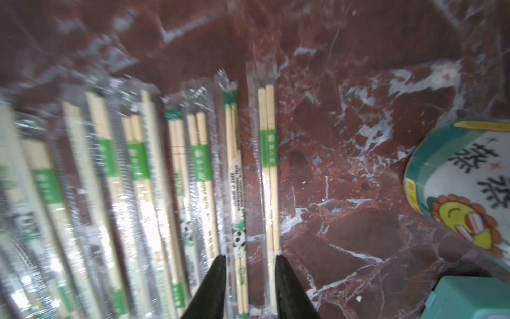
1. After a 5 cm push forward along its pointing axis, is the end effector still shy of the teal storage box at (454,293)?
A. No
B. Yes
A
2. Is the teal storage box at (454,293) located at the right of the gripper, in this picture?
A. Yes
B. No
A
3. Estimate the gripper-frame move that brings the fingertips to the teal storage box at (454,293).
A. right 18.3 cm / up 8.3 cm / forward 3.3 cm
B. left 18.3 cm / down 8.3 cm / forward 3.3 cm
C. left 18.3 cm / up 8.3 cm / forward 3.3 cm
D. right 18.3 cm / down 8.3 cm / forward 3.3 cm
D
